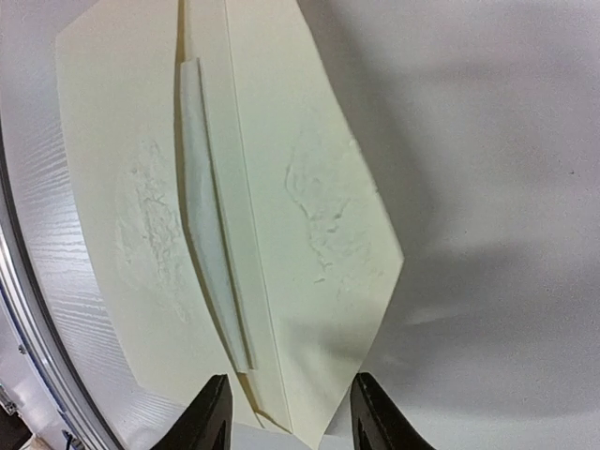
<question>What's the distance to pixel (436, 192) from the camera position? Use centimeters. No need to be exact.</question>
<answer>9 centimeters</answer>
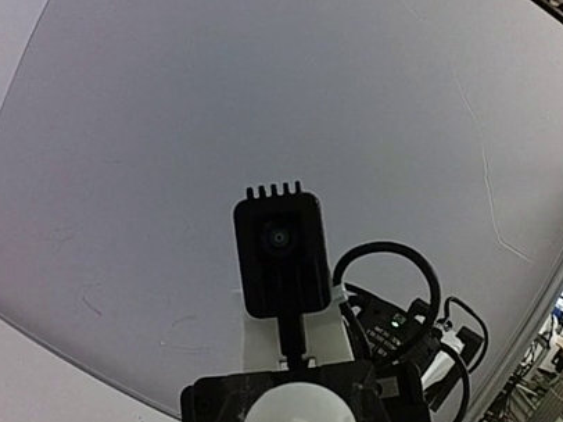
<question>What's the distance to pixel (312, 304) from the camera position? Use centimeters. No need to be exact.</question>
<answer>19 centimeters</answer>
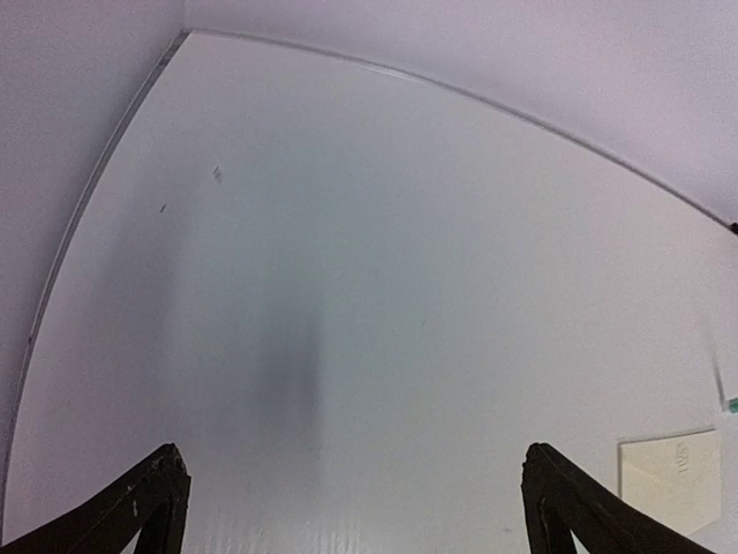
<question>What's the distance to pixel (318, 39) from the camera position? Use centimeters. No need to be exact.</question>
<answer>39 centimeters</answer>
